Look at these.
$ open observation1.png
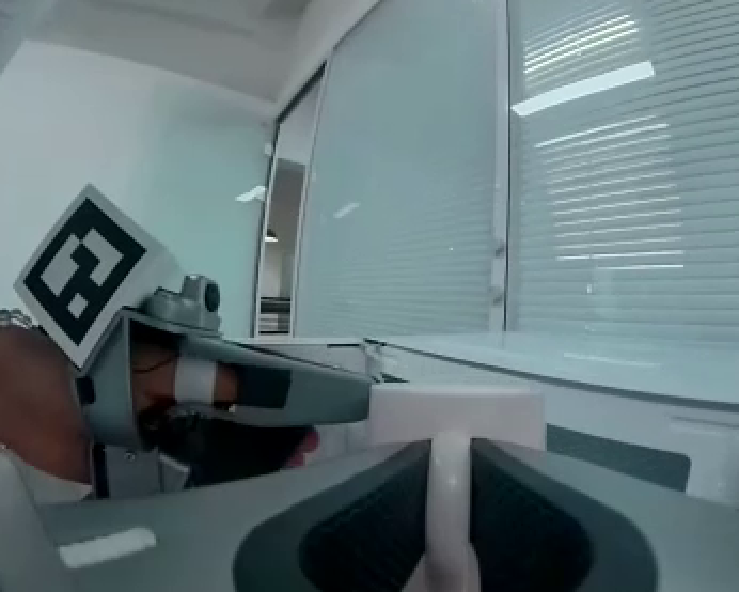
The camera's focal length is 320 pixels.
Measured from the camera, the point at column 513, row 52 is 0.621m away.
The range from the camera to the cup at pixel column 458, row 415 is 0.108m.
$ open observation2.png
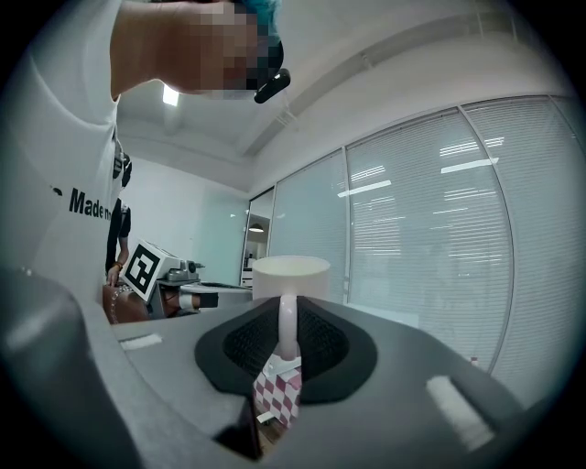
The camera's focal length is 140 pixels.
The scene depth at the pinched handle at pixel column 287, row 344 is 0.090m.
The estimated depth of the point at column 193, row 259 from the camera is 2.131m.
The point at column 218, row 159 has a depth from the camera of 2.457m.
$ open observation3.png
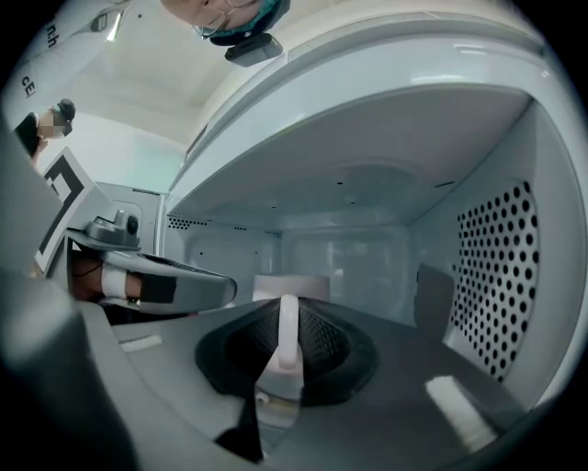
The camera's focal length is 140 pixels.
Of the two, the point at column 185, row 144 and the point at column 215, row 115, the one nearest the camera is the point at column 215, row 115.
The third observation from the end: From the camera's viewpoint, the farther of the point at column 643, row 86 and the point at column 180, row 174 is the point at column 180, row 174.
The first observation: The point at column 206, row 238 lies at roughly 2.385m from the camera.
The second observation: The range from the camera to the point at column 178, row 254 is 1.970m.
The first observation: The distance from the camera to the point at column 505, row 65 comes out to 0.638m.
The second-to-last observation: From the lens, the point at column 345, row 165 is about 1.276m away.
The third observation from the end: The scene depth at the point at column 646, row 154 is 0.382m.
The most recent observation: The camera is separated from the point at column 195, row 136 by 1.656m.
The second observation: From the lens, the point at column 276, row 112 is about 1.931m away.
